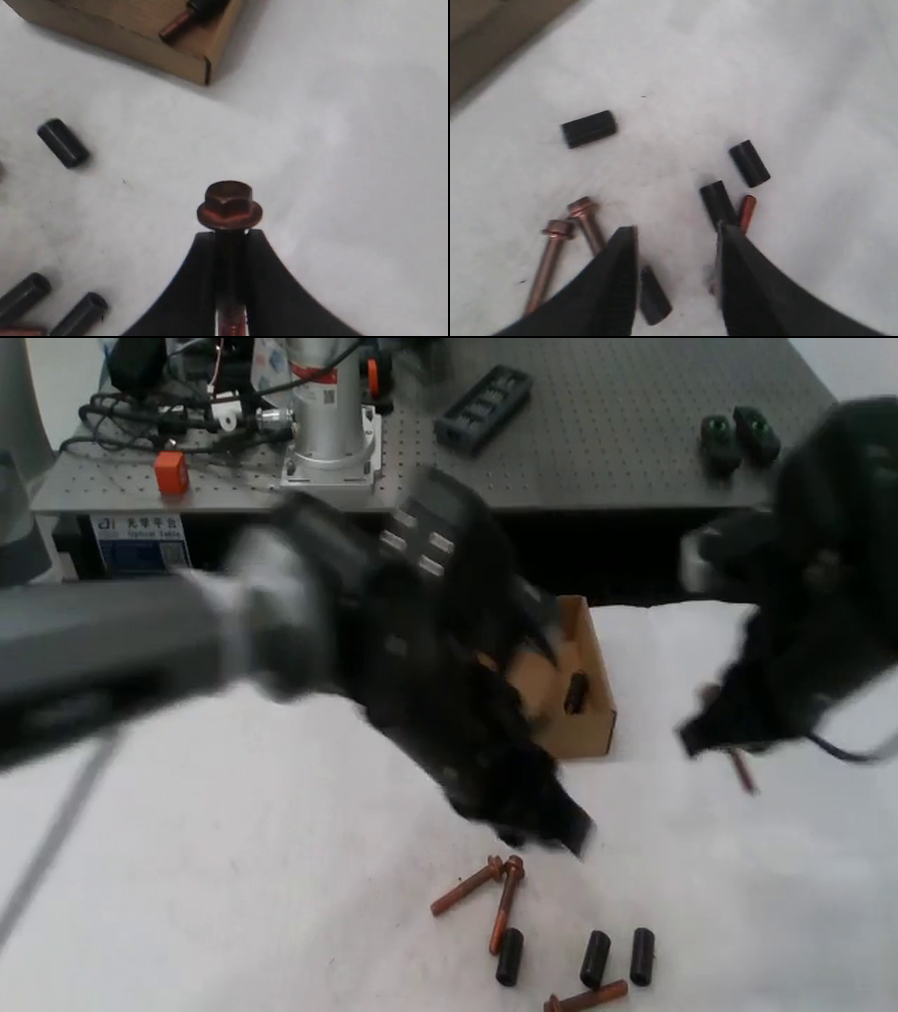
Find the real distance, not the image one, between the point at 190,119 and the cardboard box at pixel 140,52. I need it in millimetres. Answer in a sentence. The straight-line distance between the point at 190,119 and the cardboard box at pixel 140,52 is 57 mm.
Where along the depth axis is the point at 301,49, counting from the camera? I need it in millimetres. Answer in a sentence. In this image, the depth of the point at 301,49 is roughly 260 mm.
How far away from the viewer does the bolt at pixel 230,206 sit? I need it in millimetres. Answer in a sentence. The distance between the lens and the bolt at pixel 230,206 is 98 mm.
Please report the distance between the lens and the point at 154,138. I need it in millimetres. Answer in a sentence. As far as I can tell, the point at 154,138 is 246 mm from the camera.
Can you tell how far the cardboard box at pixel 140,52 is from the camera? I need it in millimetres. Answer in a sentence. From where the picture was taken, the cardboard box at pixel 140,52 is about 240 mm away.
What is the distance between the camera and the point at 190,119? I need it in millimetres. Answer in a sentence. The depth of the point at 190,119 is 249 mm.
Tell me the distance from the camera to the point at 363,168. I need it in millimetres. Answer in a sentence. The point at 363,168 sits 253 mm from the camera.
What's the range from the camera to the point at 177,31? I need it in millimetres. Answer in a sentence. The image puts the point at 177,31 at a depth of 250 mm.
